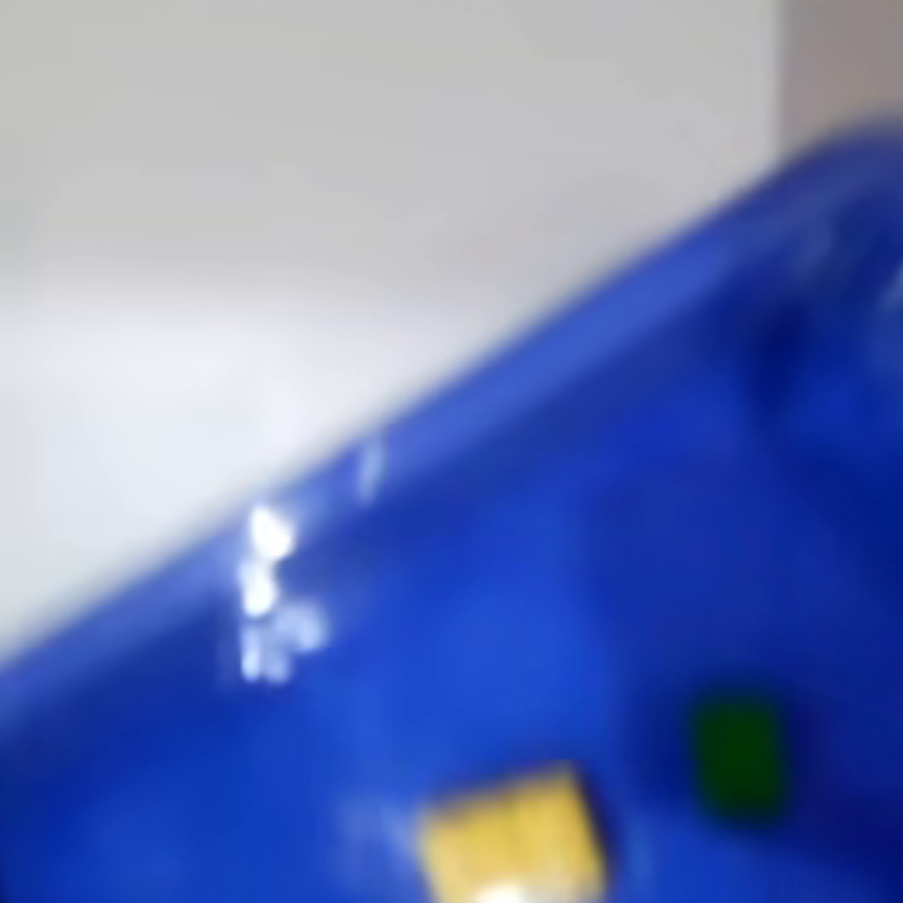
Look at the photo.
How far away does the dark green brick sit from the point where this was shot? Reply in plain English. The camera is 180 millimetres from the dark green brick.
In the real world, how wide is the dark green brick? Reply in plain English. Approximately 14 millimetres.
